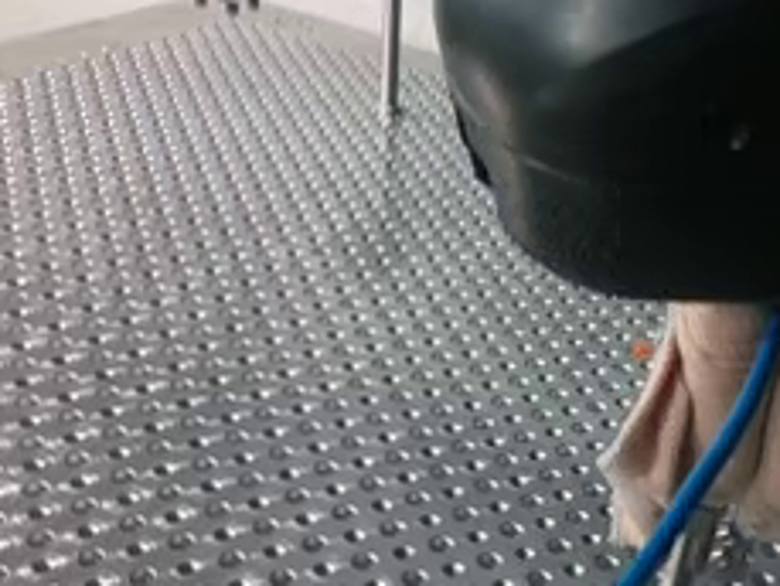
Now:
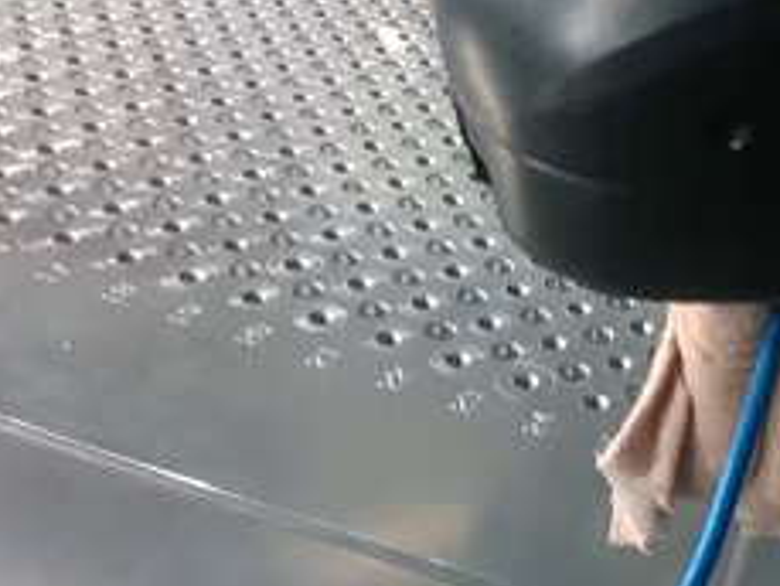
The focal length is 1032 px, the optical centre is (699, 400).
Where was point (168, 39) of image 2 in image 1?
[112, 351]
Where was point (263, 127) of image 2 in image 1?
[189, 458]
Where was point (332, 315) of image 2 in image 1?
out of view
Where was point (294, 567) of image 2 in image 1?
out of view
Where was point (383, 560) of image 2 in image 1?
out of view
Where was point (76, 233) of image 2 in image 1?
out of view
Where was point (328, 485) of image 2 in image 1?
out of view
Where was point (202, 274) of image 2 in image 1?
out of view
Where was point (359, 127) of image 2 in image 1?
[278, 450]
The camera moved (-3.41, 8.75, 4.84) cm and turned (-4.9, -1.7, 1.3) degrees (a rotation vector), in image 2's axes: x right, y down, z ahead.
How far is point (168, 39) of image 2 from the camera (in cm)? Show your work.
Match in image 1: (112, 351)
Lens distortion: small
With the camera's turn undone = (112, 351) rotated by (4.9, 1.7, -1.3) degrees = (146, 276)
Shift in y = 276 - 39 = 237 px
Pixels from centre = 276 - 400 = -124 px
Depth = (focal length * move down - pixels from centre * move ahead) / shift = (1032 * 8.75 - (-124) * 4.84) / 237 = (9030 - (-600.16)) / 237 = 9630.16 / 237 = 40.6 cm
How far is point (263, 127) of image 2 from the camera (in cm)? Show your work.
Match in image 1: (189, 458)
Lens distortion: small
With the camera's turn undone = (189, 458) rotated by (4.9, 1.7, -1.3) degrees = (228, 381)
Shift in y = 381 - 127 = 254 px
Pixels from centre = 381 - 400 = -19 px
Depth = (focal length * move down - pixels from centre * move ahead) / shift = (1032 * 8.75 - (-19) * 4.84) / 254 = (9030 - (-91.96)) / 254 = 9121.96 / 254 = 35.9 cm
